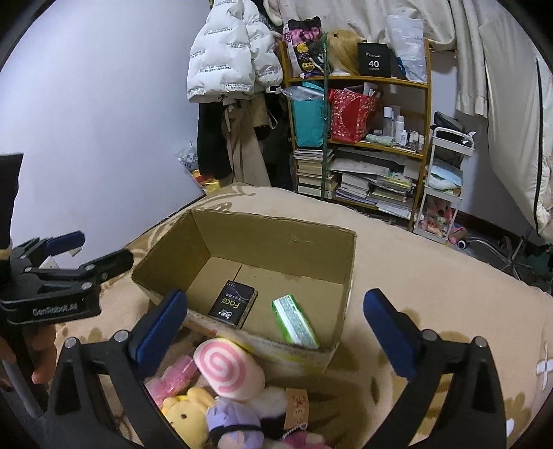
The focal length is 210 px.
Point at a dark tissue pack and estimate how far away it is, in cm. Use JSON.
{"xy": [233, 307], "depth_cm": 27.4}
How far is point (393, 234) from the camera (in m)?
0.388
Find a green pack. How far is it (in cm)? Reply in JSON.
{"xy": [296, 325], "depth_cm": 21.1}
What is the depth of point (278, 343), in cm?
15.2
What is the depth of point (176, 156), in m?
1.140
